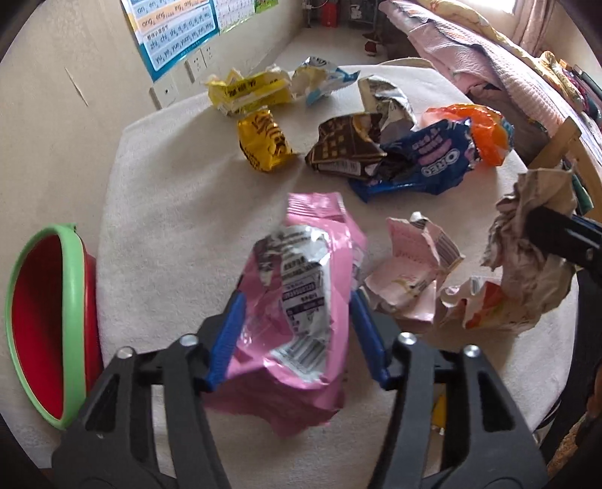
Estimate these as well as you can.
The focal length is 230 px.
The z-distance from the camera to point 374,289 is fourteen centimetres.
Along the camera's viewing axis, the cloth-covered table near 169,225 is seventeen centimetres out.
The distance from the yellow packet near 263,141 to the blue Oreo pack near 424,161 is fourteen centimetres.
